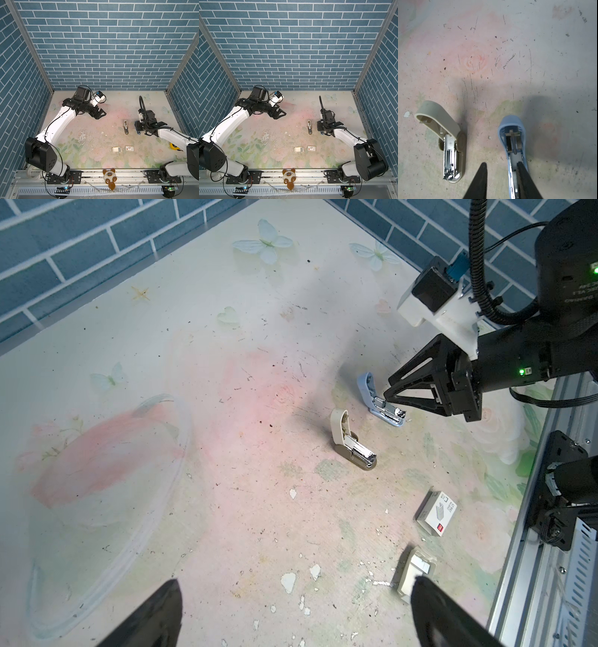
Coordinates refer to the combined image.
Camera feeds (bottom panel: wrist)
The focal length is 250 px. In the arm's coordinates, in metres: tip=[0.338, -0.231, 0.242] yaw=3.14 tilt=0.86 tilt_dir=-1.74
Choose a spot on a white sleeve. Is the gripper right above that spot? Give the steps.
White sleeve: pixel (436, 513)
Spot straight below the gripper: (256, 563)
Offset right in the picture ≈ 0.247 m
Offset up in the picture ≈ 0.055 m
Picture right, in the arm's axes = (cos(yaw), sin(yaw)) = (cos(3.14), sin(3.14)) = (-1.000, 0.002)
Picture up, in the arm's axes = (-sin(yaw), cos(yaw)) = (-0.002, -1.000)
Move = offset right × picture right + offset up × picture up = 0.247 × (-1.000, 0.002) + 0.055 × (-0.002, -1.000) = (-0.247, -0.055) m
Target = tip + move = (0.338, -0.231) + (-0.247, -0.055) = (0.091, -0.286) m
Distance to move = √((-0.247)² + (-0.055)²) = 0.253 m
Lined up (within 0.02 m)? 0.253 ≥ 0.02, so no
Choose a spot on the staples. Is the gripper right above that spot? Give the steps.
Staples: pixel (423, 562)
Spot straight below the gripper: (256, 563)
Offset right in the picture ≈ 0.227 m
Offset up in the picture ≈ -0.004 m
Picture right, in the arm's axes = (cos(yaw), sin(yaw)) = (cos(3.14), sin(3.14)) = (-1.000, 0.002)
Picture up, in the arm's axes = (-sin(yaw), cos(yaw)) = (-0.002, -1.000)
Move = offset right × picture right + offset up × picture up = 0.227 × (-1.000, 0.002) + (-0.004) × (-0.002, -1.000) = (-0.227, 0.004) m
Target = tip + move = (0.338, -0.231) + (-0.227, 0.004) = (0.111, -0.227) m
Distance to move = √((-0.227)² + 0.004²) = 0.227 m
Lined up (within 0.02 m)? 0.227 ≥ 0.02, so no
